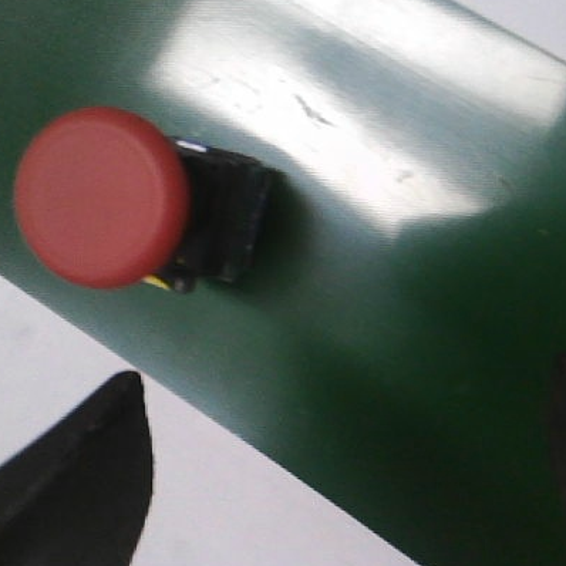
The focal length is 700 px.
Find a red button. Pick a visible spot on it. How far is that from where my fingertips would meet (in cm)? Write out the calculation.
Where the fingertips would meet: at (359, 419), depth ~ 11.7 cm
Red button: at (100, 189), depth ~ 14.5 cm
Ahead = object depth - fingertip depth = 14.5 - 11.7 = 2.8 cm
Right of the fingertips ~ -5.3 cm
Down from the fingertips ~ -4.0 cm
Straight-line distance = sqrt(ahead**2 + right**2 + down**2) = sqrt(2.8**2 + (-5.3)**2 + (-4.0)**2) = 7.2 cm
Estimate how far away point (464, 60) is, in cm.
20.7
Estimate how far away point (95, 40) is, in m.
0.227
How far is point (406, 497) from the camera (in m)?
0.207
